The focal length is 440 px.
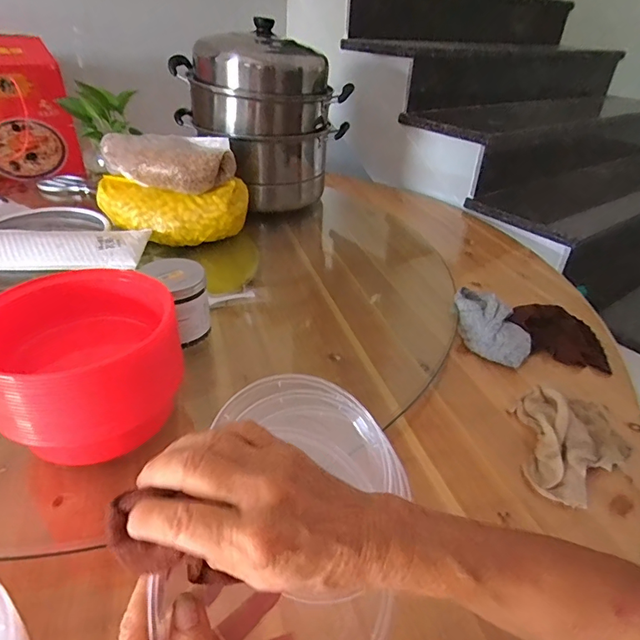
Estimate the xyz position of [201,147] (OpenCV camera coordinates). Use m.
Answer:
(-0.196, -0.287, 0.740)

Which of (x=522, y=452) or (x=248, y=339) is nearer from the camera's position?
(x=522, y=452)

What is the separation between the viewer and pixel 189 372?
0.582 meters

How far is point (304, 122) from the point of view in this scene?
911 millimetres

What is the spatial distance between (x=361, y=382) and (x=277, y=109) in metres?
0.603

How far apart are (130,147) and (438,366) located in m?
0.626

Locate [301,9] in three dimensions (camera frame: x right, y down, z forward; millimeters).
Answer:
(-57, -957, 1357)

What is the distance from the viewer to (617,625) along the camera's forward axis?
0.248 metres

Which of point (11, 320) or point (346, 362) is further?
point (346, 362)

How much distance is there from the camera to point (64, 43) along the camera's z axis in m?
1.602

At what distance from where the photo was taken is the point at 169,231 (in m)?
0.776

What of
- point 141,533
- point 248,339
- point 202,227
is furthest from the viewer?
point 202,227

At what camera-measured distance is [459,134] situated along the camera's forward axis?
3.442ft

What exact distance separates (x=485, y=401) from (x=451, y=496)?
6.47 inches

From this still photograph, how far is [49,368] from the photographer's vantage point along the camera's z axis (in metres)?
0.411

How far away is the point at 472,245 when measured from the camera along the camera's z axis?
37.31 inches

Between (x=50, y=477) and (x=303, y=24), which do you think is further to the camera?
(x=303, y=24)

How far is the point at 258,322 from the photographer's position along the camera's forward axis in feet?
2.176

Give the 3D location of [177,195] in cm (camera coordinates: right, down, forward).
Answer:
(-24.8, -21.8, 77.8)

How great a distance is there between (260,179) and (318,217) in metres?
0.177

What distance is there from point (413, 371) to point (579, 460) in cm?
21.3

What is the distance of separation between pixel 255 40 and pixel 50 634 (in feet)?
3.143

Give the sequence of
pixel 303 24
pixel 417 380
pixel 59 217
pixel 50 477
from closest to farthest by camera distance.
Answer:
pixel 50 477 < pixel 417 380 < pixel 59 217 < pixel 303 24
